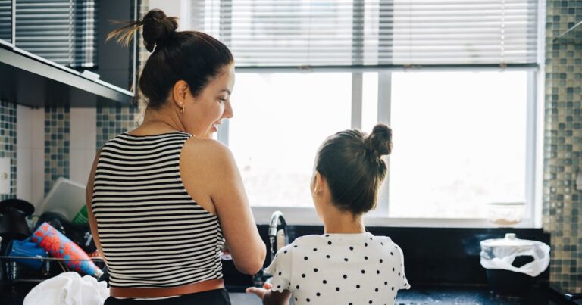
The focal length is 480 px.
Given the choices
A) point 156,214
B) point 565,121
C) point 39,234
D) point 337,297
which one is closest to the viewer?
point 156,214

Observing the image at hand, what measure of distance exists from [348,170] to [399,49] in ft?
3.24

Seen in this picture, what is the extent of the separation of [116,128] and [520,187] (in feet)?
5.73

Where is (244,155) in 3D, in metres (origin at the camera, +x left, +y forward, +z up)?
(0.21, 2.17, -0.01)

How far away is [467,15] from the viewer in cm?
200

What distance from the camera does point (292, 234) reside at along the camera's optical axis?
1.96 meters

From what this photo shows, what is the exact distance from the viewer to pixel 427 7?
2014 mm

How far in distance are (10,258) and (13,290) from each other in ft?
0.34

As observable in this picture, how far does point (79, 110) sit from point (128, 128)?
0.76 ft

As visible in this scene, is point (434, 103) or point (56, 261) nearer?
point (56, 261)

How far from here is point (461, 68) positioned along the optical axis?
1997mm

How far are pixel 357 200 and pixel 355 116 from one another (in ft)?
3.15

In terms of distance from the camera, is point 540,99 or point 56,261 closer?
point 56,261

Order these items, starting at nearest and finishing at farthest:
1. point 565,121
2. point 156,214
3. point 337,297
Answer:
point 156,214
point 337,297
point 565,121

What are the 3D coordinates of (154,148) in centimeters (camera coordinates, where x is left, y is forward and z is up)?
(23, 80, 1)

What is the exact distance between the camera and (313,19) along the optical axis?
2051 mm

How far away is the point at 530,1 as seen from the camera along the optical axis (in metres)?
2.00

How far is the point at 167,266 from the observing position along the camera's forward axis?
0.80 meters

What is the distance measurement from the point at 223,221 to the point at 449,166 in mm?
1490

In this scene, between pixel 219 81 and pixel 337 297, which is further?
pixel 337 297

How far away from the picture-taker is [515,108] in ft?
6.83

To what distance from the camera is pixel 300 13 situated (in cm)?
206

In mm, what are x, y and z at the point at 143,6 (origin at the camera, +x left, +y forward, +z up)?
(629, 2059, 624)
